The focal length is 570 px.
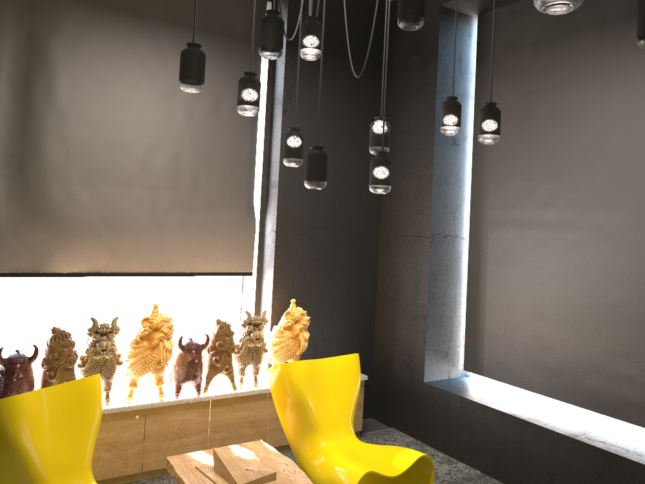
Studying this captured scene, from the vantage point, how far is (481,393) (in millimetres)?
4611

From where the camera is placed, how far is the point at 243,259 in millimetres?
4893

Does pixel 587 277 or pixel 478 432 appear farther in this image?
pixel 478 432

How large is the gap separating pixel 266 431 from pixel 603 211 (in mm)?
2923

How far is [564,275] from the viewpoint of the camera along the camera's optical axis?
4.25m

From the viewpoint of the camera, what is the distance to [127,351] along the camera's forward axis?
3.86 m

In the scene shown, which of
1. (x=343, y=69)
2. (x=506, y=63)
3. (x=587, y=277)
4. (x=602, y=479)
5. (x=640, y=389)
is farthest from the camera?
(x=343, y=69)

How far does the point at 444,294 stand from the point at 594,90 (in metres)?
2.00

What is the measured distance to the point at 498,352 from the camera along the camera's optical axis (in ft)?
15.6

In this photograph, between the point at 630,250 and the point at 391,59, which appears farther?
the point at 391,59

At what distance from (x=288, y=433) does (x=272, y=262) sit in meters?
1.50

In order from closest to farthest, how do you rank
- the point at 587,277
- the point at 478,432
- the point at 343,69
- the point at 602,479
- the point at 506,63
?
the point at 602,479 < the point at 587,277 < the point at 478,432 < the point at 506,63 < the point at 343,69

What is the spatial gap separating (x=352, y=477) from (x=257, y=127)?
3027 mm

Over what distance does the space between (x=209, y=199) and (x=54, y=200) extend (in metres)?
1.17

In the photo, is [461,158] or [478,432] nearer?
[478,432]

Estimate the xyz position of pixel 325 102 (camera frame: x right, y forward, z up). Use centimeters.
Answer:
(2, 500, 123)

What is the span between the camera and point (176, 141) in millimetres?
4523

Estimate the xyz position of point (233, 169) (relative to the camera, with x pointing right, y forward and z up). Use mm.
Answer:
(-753, 4798, 609)

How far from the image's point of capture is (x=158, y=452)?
13.0 ft

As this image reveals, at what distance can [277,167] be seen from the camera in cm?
480

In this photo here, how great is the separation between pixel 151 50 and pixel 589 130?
11.0 ft

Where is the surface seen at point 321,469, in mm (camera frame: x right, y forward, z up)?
(-7, 3544, -1362)

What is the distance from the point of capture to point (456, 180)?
16.3 feet
